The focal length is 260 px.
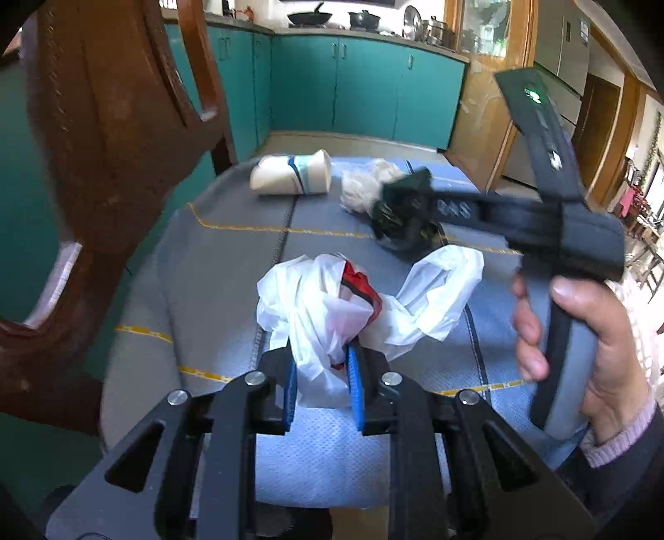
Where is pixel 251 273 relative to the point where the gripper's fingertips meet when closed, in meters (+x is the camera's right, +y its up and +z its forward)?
(-0.061, 0.030, 0.085)

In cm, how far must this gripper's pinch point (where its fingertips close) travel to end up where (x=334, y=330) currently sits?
3.6

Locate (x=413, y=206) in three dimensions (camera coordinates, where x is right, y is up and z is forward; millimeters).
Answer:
(69, 46, 181)

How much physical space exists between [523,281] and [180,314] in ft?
0.790

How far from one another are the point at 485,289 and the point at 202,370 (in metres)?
0.246

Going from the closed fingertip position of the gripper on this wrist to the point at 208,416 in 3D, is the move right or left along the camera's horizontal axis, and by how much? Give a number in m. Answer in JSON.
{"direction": "left", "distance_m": 0.034}

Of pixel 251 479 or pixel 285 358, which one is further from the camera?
pixel 285 358

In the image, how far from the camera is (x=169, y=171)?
18.8cm

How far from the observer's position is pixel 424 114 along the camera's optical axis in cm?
144.9

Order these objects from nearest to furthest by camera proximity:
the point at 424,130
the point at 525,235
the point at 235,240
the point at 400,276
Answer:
the point at 525,235 → the point at 400,276 → the point at 235,240 → the point at 424,130

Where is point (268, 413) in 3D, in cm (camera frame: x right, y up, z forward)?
(-1.5, -4.2, 6.4)

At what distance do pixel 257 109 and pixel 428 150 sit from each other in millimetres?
1239

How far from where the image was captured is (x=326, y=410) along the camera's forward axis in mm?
140

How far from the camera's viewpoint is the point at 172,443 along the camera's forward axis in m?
0.043

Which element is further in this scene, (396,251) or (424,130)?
(424,130)

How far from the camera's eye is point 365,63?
1.227 metres

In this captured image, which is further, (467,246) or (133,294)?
(467,246)

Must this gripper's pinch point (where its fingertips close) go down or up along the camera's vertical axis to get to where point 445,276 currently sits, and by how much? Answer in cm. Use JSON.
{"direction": "up", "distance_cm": 3.1}

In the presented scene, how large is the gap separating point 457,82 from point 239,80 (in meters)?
1.403

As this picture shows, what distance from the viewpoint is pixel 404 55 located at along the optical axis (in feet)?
3.758

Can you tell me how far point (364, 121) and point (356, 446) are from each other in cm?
181.6

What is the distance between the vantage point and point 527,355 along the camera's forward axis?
0.110 meters

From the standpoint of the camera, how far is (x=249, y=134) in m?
1.187

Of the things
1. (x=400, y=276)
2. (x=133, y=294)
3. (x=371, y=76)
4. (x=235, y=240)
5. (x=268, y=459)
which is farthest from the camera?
(x=371, y=76)

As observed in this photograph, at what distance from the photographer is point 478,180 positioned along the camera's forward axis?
1.243m

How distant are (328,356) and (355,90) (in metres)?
1.761

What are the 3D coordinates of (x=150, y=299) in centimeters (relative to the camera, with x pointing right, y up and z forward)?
(-12.7, -2.4, 15.7)
